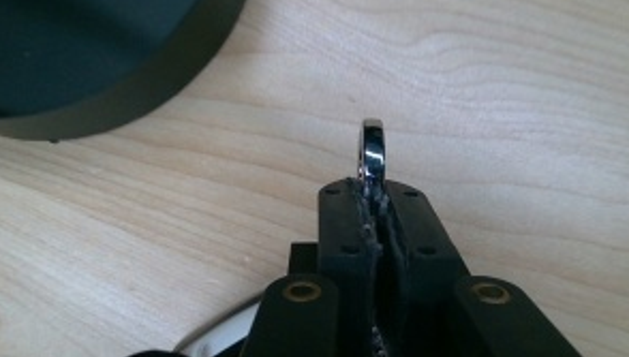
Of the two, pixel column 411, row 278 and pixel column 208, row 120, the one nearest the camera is pixel column 411, row 278.
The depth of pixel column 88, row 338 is 162 mm.
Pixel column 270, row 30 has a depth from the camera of 173 mm.
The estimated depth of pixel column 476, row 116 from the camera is 163 mm.
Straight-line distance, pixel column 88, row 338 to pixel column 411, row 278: 134 mm.
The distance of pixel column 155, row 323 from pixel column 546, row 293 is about 134 mm.
